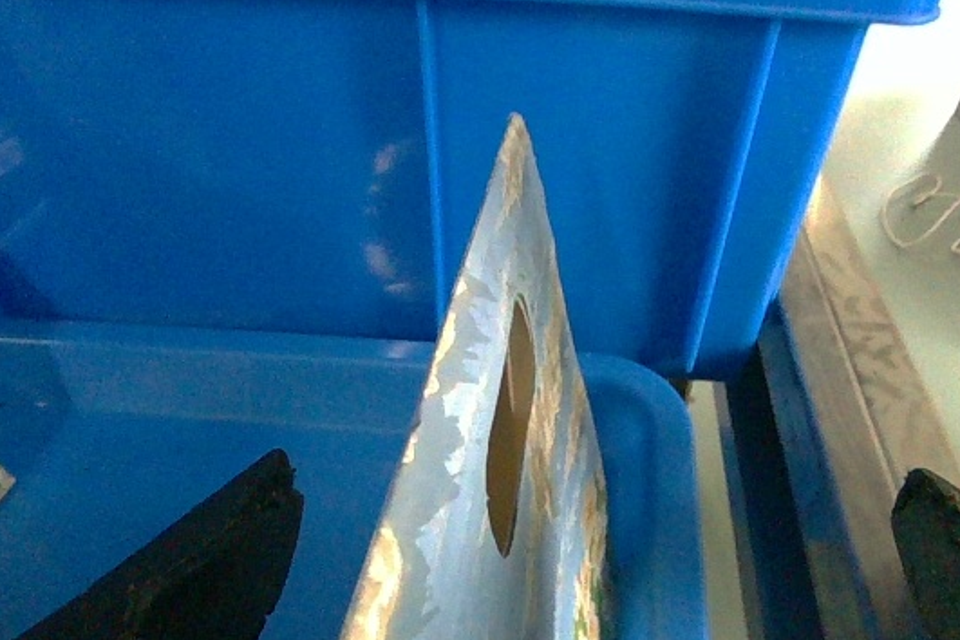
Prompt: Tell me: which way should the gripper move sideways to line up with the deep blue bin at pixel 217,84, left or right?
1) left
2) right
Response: 1

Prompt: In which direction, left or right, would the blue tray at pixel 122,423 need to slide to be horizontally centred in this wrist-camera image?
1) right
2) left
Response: 1

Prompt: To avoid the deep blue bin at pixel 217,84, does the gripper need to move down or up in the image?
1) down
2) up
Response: 1

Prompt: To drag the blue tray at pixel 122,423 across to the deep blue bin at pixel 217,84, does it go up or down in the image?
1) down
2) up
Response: 2

